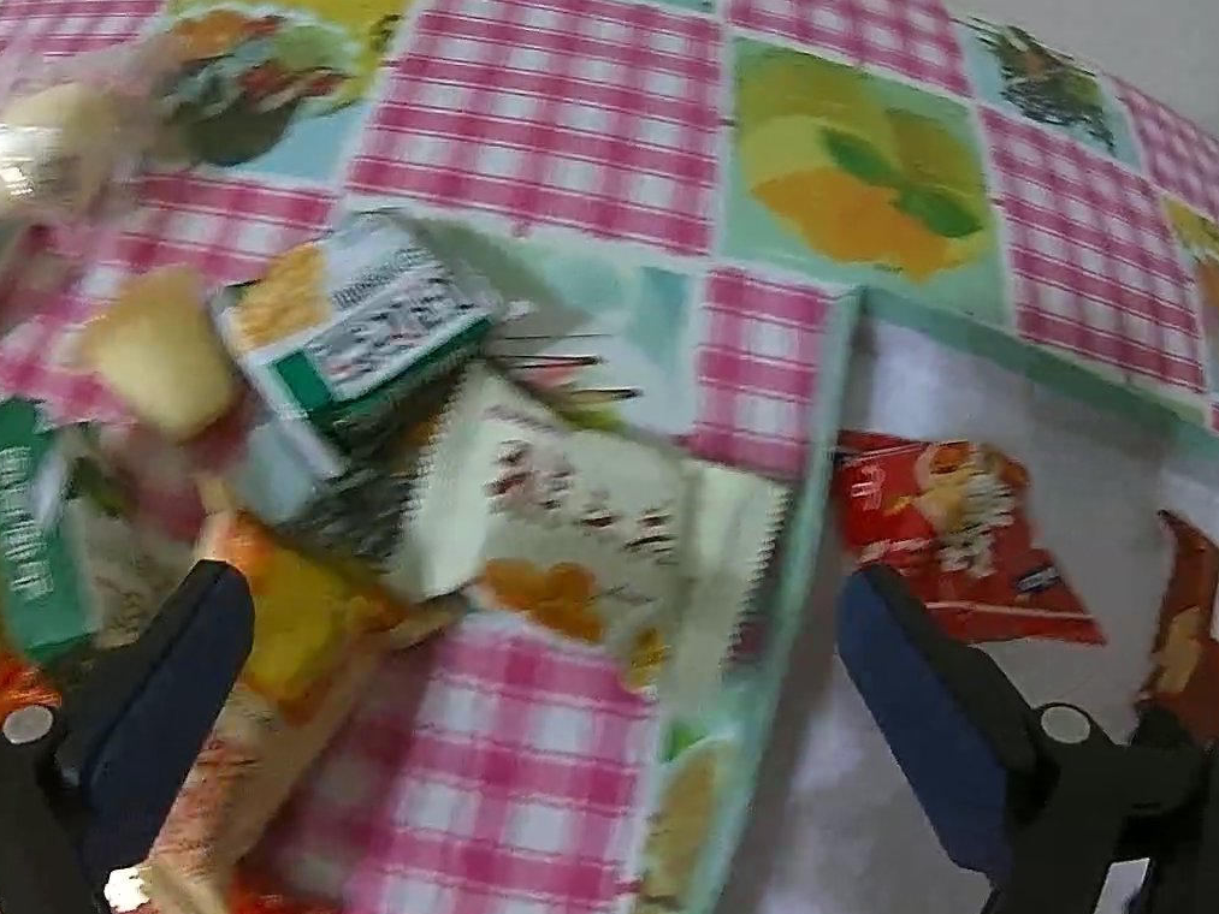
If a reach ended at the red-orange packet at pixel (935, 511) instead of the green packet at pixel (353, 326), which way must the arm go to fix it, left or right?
Left
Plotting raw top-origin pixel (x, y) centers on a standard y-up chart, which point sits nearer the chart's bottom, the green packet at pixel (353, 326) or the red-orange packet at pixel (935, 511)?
The green packet
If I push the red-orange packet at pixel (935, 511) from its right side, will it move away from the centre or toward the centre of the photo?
Toward the centre
